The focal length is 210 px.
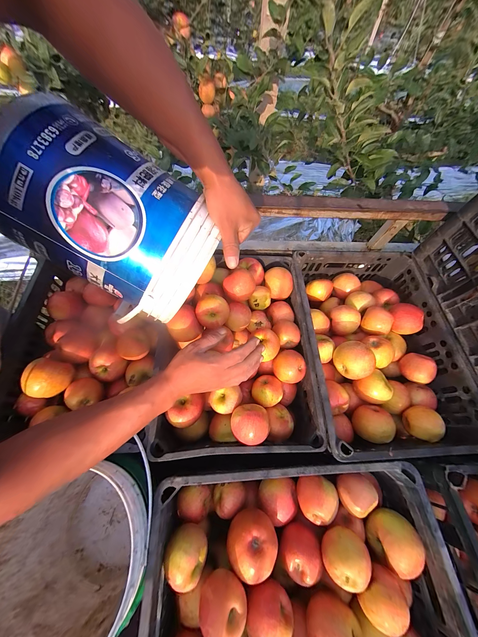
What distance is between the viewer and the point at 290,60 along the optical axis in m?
1.18

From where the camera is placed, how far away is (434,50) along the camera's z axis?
126.7 centimetres

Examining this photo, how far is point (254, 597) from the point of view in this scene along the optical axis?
356 millimetres

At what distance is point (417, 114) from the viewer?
4.869 feet

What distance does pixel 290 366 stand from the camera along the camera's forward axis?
0.47m

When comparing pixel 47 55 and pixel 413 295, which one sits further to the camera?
pixel 47 55

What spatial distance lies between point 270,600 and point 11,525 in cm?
45.6

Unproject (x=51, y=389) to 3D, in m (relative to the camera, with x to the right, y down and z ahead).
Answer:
(-0.397, 0.150, 0.451)

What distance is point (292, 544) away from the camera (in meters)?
0.40

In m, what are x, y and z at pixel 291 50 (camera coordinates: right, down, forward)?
(0.280, -1.434, 1.141)

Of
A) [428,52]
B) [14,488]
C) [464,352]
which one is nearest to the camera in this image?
[14,488]

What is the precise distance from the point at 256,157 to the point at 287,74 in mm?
673

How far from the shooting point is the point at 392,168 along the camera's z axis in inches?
43.01

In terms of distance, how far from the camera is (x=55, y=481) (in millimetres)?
266

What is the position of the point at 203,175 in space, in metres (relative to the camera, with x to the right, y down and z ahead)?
(-0.050, -0.206, 0.306)

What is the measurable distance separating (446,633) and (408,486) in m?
0.20

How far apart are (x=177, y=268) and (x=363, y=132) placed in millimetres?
754

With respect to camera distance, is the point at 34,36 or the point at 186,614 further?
the point at 34,36

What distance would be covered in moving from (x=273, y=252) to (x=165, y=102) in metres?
0.43

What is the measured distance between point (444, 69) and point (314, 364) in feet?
6.85

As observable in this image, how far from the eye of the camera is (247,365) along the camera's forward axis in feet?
1.20

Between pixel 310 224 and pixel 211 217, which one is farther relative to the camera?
pixel 310 224

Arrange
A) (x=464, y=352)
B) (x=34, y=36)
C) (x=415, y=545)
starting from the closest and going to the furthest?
1. (x=415, y=545)
2. (x=464, y=352)
3. (x=34, y=36)
